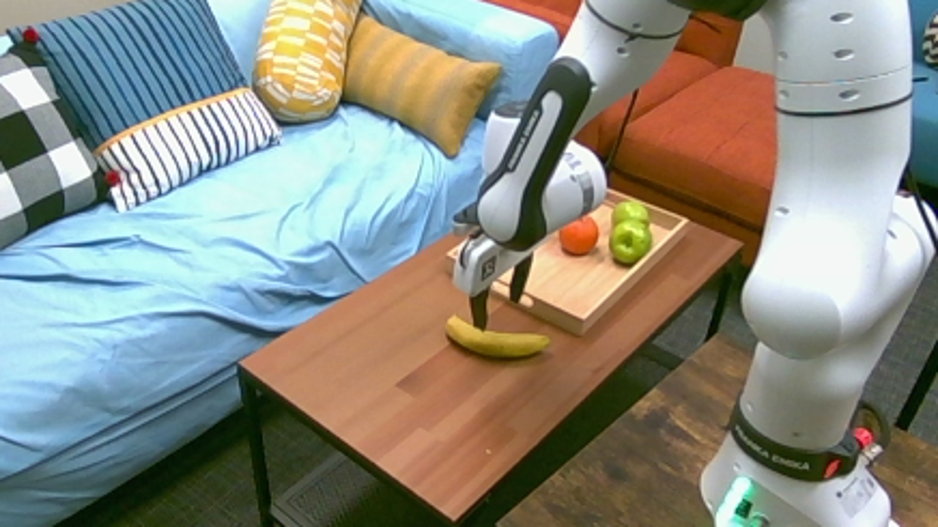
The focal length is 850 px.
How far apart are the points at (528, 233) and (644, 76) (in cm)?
22.1
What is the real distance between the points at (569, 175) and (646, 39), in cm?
21.3
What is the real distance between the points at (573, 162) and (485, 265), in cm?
20.3
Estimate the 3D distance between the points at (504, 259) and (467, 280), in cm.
7.6
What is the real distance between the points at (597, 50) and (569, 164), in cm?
18.8
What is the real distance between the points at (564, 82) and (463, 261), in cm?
32.4
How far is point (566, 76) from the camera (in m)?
0.908
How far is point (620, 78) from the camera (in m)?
0.907
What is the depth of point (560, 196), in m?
1.032
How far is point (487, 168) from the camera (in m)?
1.132
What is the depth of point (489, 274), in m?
1.197
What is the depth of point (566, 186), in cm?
104.0
